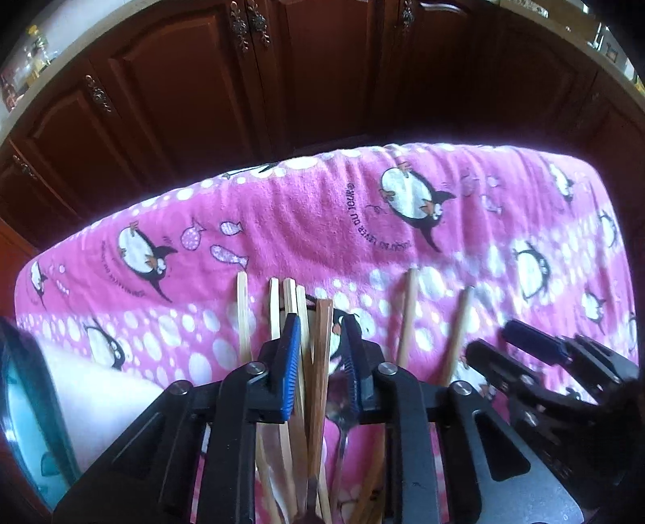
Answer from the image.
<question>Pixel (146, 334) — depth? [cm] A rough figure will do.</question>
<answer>15</answer>
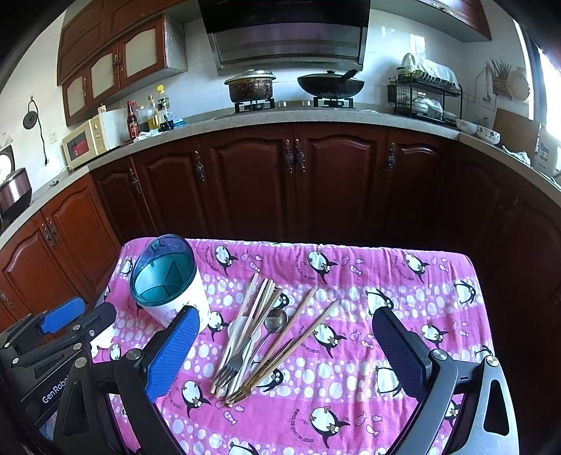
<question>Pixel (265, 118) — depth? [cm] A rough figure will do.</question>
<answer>72</answer>
